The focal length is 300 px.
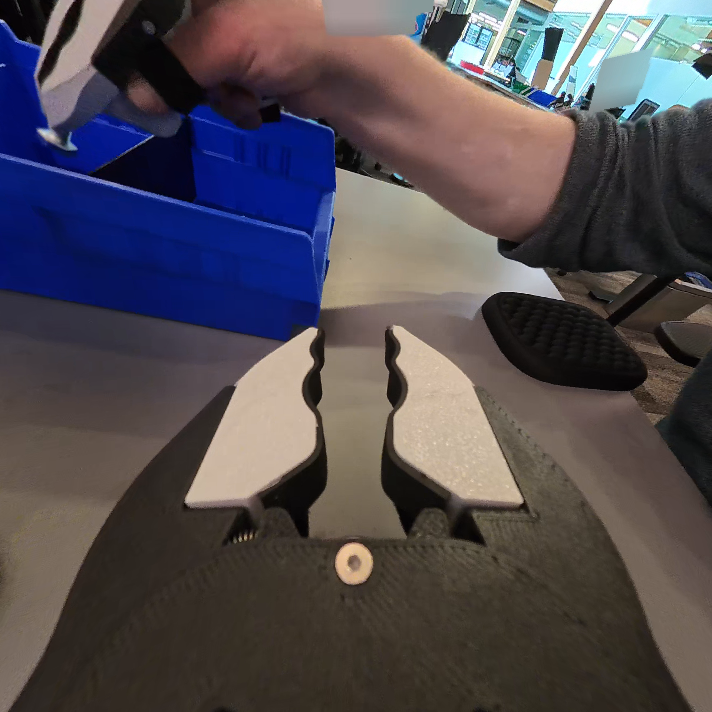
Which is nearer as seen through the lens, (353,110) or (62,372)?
(62,372)

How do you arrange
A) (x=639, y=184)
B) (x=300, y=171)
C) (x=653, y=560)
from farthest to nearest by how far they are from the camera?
1. (x=300, y=171)
2. (x=639, y=184)
3. (x=653, y=560)

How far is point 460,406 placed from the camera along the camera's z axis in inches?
3.36

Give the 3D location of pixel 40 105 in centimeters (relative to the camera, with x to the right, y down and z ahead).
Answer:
(-29.3, -23.2, 27.7)

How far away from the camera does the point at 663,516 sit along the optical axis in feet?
0.76

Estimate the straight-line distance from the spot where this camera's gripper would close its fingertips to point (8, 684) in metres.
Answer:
0.18

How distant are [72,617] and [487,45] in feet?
24.54

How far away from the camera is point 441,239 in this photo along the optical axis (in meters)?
0.45

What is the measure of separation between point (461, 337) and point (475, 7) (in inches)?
289.85

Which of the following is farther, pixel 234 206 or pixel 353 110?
pixel 234 206

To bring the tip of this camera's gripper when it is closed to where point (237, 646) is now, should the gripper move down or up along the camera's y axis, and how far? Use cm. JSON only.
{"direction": "down", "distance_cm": 5.0}

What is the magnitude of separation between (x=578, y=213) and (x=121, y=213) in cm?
33.3

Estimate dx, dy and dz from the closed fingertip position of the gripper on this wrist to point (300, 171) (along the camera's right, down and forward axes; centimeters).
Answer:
(-5.9, -18.7, 17.7)

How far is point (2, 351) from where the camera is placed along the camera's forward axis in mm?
180

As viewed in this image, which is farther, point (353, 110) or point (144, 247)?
point (353, 110)

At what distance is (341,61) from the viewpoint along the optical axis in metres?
0.20

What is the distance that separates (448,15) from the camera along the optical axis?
1525mm

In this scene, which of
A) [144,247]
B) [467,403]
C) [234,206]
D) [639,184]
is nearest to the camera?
[467,403]

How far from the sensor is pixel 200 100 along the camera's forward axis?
190 mm

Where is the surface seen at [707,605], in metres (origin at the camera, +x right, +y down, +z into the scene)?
(0.228, 0.162, 0.194)

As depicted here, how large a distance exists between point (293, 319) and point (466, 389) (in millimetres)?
155

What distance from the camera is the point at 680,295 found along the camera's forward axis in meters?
1.84

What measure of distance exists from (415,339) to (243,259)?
11.9cm

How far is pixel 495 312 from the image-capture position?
1.081ft

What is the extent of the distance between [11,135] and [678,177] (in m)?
0.56

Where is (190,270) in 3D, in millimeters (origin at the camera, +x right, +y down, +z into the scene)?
(-102, -53, 184)

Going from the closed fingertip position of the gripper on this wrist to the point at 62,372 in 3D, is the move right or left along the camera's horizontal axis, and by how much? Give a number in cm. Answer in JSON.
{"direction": "left", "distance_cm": 17.8}
